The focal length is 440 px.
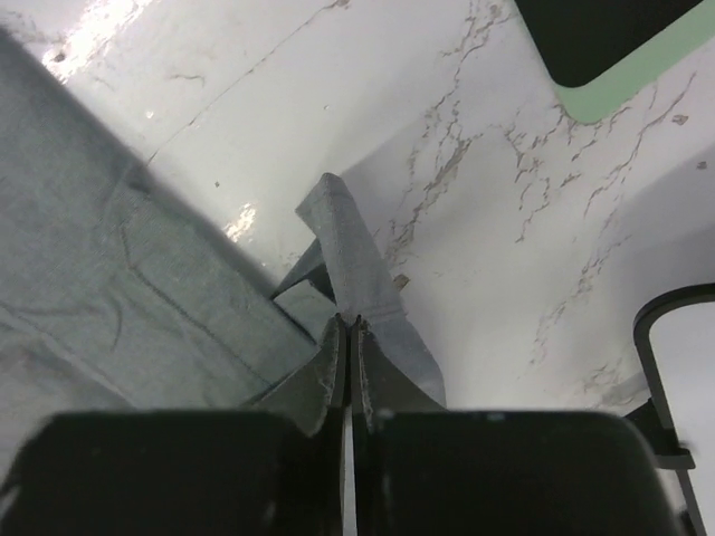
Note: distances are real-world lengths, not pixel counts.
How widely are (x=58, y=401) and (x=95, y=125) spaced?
141 millimetres

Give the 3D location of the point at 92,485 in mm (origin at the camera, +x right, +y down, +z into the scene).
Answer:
(-19, 15, 31)

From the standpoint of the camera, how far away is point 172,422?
34mm

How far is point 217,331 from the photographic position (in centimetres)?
20.8

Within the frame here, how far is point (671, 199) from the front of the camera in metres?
0.20

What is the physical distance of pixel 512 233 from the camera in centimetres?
20.5

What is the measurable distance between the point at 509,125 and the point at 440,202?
0.04 meters

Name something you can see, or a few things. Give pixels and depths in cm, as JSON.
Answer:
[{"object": "grey collar", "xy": [353, 262], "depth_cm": 15.3}]

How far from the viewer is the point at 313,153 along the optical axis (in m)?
0.18

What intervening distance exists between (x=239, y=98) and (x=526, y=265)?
15.1 cm

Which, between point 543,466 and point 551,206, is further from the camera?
point 551,206

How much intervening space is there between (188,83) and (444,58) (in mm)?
98

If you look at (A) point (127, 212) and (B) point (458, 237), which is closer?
(A) point (127, 212)

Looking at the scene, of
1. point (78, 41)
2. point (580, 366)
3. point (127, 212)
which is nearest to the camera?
point (78, 41)

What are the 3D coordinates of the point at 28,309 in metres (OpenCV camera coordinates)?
(-0.147, 0.018, 0.194)

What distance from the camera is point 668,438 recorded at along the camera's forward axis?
0.22m

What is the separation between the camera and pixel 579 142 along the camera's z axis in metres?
0.19

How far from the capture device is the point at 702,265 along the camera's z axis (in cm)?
22.4
